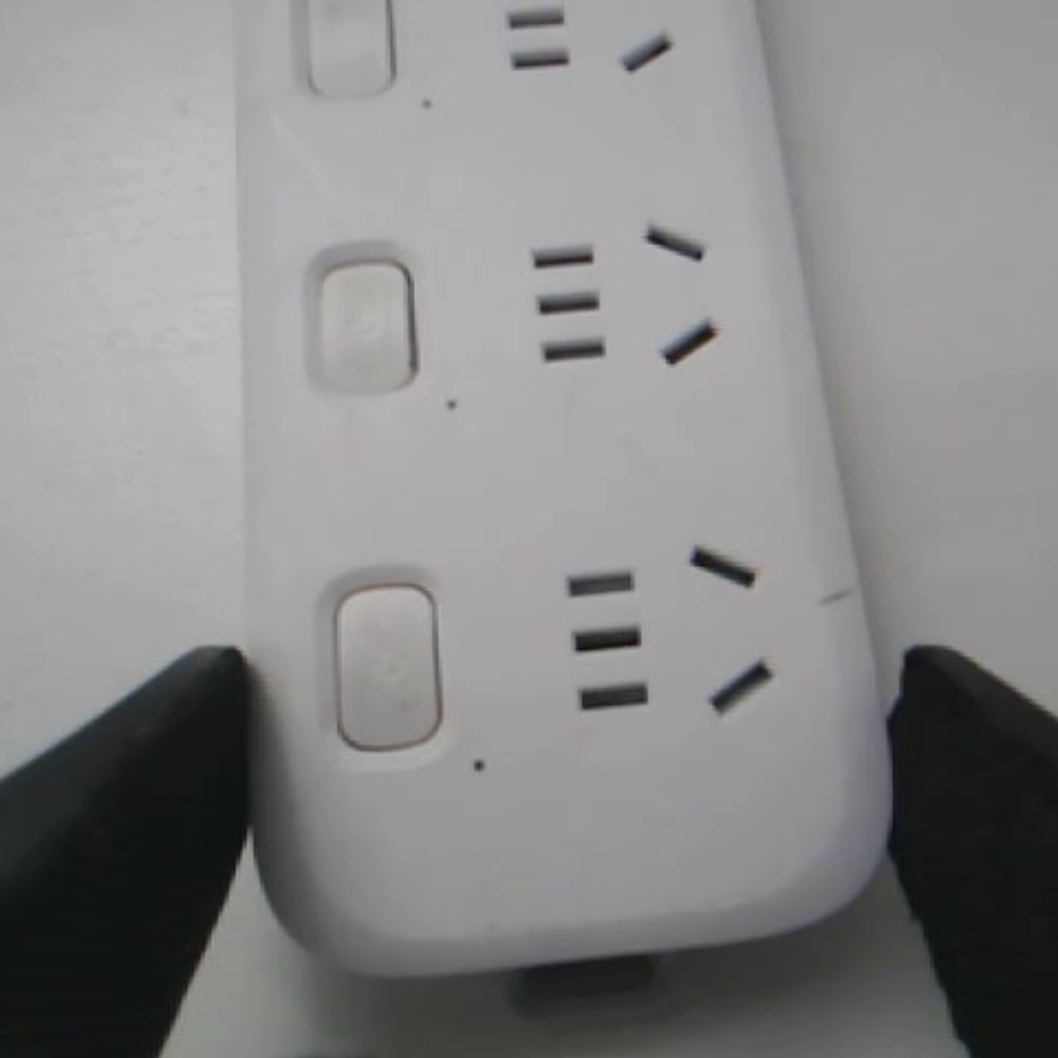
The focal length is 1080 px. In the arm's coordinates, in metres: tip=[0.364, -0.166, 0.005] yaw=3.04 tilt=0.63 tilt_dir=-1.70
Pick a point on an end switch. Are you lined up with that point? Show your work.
End switch: at (389, 660)
Where the gripper would land if it went straight down: (582, 769)
Error right in the picture ≈ -0.020 m
Error up in the picture ≈ 0.011 m
Picture right, in the arm's axes = (cos(yaw), sin(yaw)) = (cos(3.04), sin(3.04)) = (-0.995, 0.101)
Picture up, in the arm's axes = (-sin(yaw), cos(yaw)) = (-0.101, -0.995)
Move = error right · picture right + error up · picture up = -0.020 · (-0.995, 0.101) + 0.011 · (-0.101, -0.995) = (0.019, -0.013) m
Target = tip + move = (0.364, -0.166) + (0.019, -0.013) = (0.383, -0.179) m
Distance to move = √(0.019² + (-0.013)²) = 0.023 m
Lined up (within 0.02 m)? 0.023 ≥ 0.02, so no
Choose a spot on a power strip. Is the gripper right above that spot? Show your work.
Power strip: at (571, 838)
Where the gripper would land if it went straight down: (582, 769)
Error right in the picture ≈ -0.001 m
Error up in the picture ≈ -0.007 m
Picture right, in the arm's axes = (cos(yaw), sin(yaw)) = (cos(3.04), sin(3.04)) = (-0.995, 0.101)
Picture up, in the arm's axes = (-sin(yaw), cos(yaw)) = (-0.101, -0.995)
Move = error right · picture right + error up · picture up = -0.001 · (-0.995, 0.101) + (-0.007) · (-0.101, -0.995) = (0.002, 0.007) m
Target = tip + move = (0.364, -0.166) + (0.002, 0.007) = (0.366, -0.159) m
Distance to move = √(0.002² + 0.007²) = 0.007 m
Lined up (within 0.02 m)? 0.007 < 0.02, so yes
